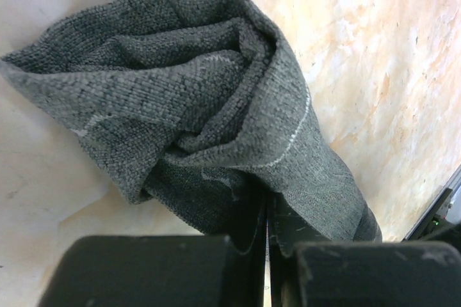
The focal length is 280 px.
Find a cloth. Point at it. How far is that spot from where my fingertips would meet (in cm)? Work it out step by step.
Where the fingertips would meet: pixel (267, 189), depth ≈ 14.9 cm
Cloth: pixel (168, 78), depth ≈ 8.6 cm
Forward = object depth - fingertip depth = 8.6 - 14.9 = -6.3 cm
Right of the fingertips ≈ -3.1 cm
Down from the fingertips ≈ -4.3 cm
Straight-line distance = sqrt(forward^2 + right^2 + down^2) = sqrt((-6.3)^2 + (-3.1)^2 + (-4.3)^2) = 8.2 cm
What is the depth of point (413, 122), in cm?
29.9
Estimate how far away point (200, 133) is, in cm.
9.5
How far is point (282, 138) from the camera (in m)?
0.091
